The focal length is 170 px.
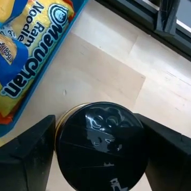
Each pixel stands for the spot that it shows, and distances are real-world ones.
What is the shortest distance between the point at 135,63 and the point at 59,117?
0.371ft

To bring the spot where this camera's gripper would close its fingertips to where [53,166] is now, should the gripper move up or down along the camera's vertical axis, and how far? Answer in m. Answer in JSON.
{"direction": "down", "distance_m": 0.056}

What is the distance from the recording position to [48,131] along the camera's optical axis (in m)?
0.084

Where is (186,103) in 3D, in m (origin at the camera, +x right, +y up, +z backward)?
(0.117, -0.010, -0.232)

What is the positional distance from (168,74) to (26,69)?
0.572 feet

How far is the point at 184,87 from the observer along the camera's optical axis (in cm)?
23.4

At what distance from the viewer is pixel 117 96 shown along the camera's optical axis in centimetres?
20.7

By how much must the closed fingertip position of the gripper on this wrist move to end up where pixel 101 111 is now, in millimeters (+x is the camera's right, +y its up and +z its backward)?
(2, 11, 24)

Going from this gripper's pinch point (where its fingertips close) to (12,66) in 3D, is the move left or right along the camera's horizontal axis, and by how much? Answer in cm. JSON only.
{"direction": "left", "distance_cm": 4.7}

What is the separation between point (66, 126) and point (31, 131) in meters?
0.016

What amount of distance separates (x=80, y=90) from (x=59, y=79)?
0.027 metres

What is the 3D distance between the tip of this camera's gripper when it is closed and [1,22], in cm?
9.3

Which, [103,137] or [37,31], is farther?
[37,31]

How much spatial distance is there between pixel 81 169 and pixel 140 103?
0.151 metres

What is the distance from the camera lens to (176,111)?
226 millimetres

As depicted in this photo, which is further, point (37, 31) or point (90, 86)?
point (90, 86)

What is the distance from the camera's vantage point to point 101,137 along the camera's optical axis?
82 mm

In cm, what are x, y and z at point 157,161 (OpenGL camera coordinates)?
(2.7, -2.9, -8.0)

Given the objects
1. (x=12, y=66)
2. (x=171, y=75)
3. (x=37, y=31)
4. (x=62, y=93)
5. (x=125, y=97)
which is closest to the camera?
(x=12, y=66)

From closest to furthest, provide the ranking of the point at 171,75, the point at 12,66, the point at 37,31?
the point at 12,66 → the point at 37,31 → the point at 171,75

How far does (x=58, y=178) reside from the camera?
0.178 metres

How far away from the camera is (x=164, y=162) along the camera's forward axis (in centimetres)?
7.4

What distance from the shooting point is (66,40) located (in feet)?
0.647

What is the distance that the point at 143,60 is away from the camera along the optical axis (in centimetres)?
22.2

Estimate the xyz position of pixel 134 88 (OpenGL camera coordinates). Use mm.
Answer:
(47, 8, -214)

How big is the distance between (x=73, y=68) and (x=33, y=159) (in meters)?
0.142
